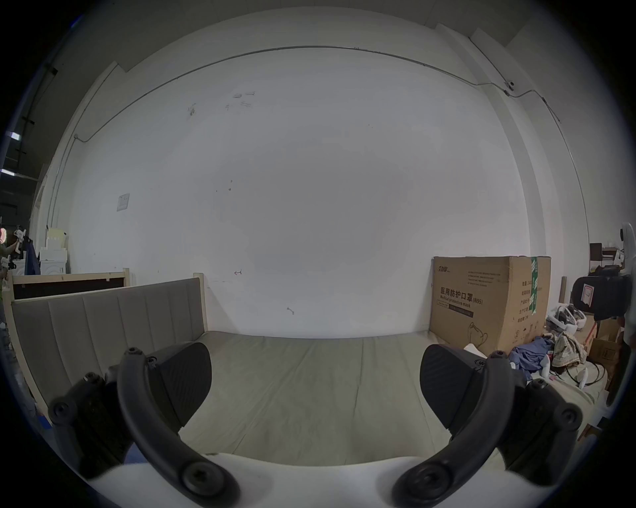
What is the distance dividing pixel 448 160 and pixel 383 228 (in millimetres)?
840

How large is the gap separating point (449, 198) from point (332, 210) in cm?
87.7

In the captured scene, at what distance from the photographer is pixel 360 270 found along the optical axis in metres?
1.110

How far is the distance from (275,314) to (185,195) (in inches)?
42.41

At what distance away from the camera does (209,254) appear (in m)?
1.114

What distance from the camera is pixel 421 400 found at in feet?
1.465

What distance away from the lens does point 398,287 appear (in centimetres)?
111.0

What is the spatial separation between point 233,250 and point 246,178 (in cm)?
48.4

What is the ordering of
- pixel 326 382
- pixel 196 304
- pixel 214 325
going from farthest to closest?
pixel 214 325 → pixel 196 304 → pixel 326 382

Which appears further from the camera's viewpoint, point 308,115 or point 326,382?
point 308,115

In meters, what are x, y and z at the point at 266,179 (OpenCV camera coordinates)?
(-0.335, -0.490, 1.125)

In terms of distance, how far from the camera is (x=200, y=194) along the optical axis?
1.123m

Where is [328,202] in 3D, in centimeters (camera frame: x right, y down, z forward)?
(6.2, -31.9, 111.9)

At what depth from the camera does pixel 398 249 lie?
3.652 feet

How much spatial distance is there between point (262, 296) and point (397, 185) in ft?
3.682

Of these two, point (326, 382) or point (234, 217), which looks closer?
point (326, 382)

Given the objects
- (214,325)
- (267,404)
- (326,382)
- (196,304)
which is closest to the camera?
(267,404)

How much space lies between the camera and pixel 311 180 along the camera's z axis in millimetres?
1122

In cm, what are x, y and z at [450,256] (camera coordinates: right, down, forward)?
(92.5, 1.2, 110.9)

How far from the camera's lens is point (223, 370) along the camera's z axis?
0.635 meters

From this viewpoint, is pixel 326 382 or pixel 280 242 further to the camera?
pixel 280 242

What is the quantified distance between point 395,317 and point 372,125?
1358 millimetres

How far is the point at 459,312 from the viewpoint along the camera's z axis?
79.7 centimetres
